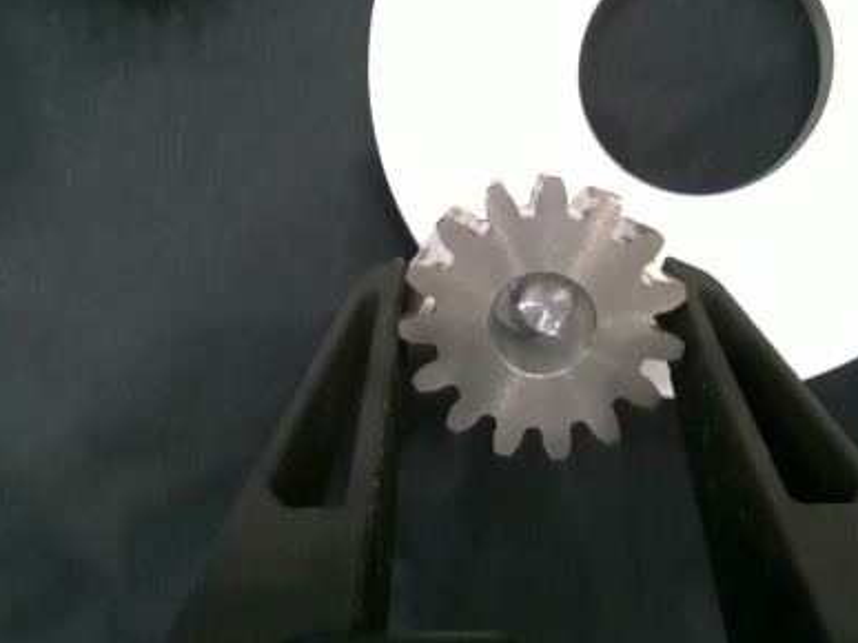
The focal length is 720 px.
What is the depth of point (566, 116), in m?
0.14
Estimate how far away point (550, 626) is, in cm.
17.3
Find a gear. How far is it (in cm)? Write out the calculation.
Location: (539, 342)
Endpoints: (533, 427), (554, 177)
Size in pixels = √((554 - 533)² + (427 - 177)²) = 251 px
Physical size ≈ 3.7 cm
Distance = focal length × physical size / size in pixels = 720 × 3.7 / 251 = 10.6 cm
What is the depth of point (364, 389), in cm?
9.2
